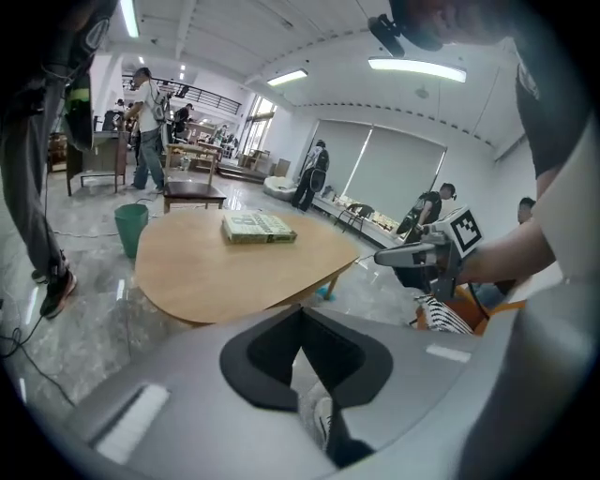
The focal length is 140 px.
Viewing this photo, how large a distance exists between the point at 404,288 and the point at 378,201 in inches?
80.61

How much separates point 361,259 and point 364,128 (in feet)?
10.687

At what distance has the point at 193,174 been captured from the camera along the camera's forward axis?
2726 millimetres

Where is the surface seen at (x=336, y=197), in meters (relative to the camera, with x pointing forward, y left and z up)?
(3.593, -0.957, 1.061)

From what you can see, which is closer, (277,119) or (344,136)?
(344,136)

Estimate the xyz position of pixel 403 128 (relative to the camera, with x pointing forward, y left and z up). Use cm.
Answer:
(222.5, -227.3, 238.4)

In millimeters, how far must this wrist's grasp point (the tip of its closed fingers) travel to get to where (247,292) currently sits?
221

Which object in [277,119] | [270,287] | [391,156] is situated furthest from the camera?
[277,119]

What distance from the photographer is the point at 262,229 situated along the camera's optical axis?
0.494 m

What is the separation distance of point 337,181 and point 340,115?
1.881 metres

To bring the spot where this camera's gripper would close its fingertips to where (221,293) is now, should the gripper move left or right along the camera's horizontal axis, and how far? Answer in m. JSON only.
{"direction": "left", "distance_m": 0.165}

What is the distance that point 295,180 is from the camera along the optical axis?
4.319 metres

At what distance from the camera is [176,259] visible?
0.895ft

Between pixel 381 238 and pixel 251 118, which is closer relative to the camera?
pixel 381 238

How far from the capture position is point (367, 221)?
2.982 metres

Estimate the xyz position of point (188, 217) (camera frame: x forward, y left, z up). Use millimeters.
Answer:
(440, 406, 75)

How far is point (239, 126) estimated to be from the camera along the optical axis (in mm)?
4399

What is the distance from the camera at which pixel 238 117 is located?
13.682 feet

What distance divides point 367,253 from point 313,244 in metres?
2.017

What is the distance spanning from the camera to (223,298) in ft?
0.809

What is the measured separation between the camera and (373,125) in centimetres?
263.5

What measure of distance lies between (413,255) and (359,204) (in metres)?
3.150

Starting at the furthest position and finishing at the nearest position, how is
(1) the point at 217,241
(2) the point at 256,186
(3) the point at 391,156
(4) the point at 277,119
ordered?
(4) the point at 277,119 → (2) the point at 256,186 → (3) the point at 391,156 → (1) the point at 217,241

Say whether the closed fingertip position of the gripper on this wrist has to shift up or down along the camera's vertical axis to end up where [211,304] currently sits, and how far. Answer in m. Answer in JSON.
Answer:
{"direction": "down", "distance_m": 0.071}

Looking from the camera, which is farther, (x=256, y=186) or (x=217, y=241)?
(x=256, y=186)

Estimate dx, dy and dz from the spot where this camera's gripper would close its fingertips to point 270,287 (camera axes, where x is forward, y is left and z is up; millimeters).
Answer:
(210, 77, -64)

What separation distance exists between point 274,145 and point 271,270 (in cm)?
555.4
